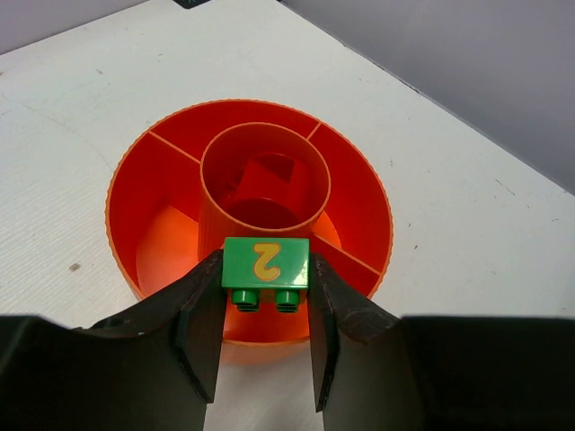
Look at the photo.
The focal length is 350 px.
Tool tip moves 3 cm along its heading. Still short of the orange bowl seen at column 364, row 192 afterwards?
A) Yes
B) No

A

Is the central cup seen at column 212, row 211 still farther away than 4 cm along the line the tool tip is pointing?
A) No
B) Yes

A

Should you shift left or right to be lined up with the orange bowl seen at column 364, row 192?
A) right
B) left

A

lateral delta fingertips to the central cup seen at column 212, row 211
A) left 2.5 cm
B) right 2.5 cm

A

